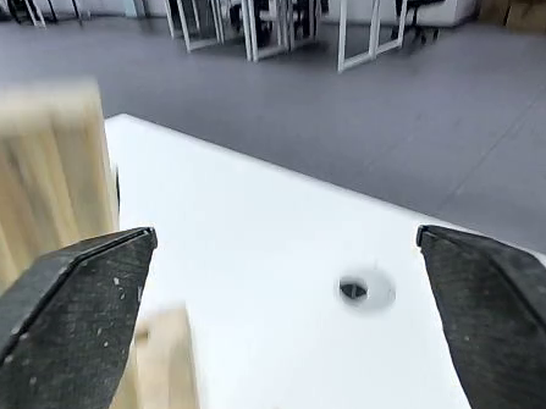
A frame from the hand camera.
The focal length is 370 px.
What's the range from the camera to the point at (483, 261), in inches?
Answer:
2.7 in.
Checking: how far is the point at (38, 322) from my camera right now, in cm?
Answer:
It's roughly 5.9 cm from the lens.
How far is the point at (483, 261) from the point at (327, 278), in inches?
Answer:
I'd say 11.9 in.
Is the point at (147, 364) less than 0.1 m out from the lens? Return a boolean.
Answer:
false
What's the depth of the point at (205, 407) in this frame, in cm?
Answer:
The depth is 26.3 cm.
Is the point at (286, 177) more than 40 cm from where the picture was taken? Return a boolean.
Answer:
true
